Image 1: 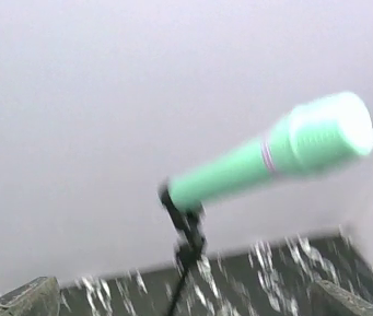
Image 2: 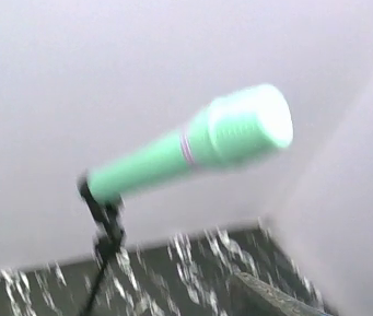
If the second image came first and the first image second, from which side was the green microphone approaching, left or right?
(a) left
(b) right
(a)
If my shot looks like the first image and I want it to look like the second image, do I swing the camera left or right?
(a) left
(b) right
(b)
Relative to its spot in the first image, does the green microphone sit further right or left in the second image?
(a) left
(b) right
(a)
